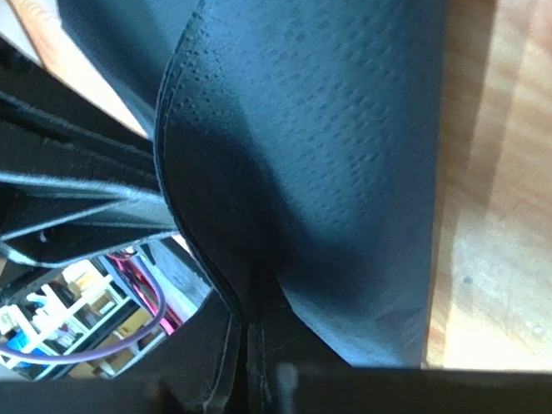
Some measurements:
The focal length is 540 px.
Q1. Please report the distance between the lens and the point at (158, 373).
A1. Approximately 2.9 inches

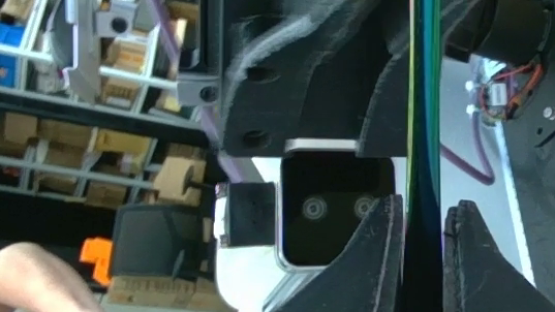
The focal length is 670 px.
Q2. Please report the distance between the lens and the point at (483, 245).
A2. Approximately 4.2 inches

